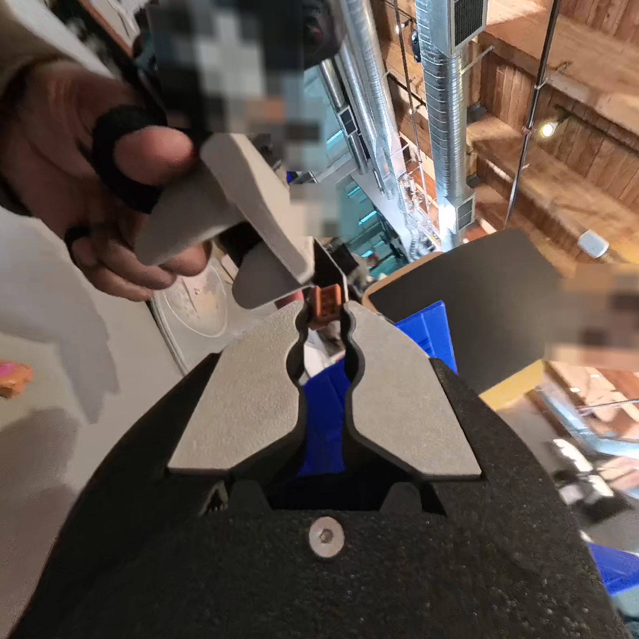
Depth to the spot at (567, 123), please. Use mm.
2930 millimeters
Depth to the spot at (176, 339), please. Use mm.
292 millimeters
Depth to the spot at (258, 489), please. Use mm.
59 millimeters
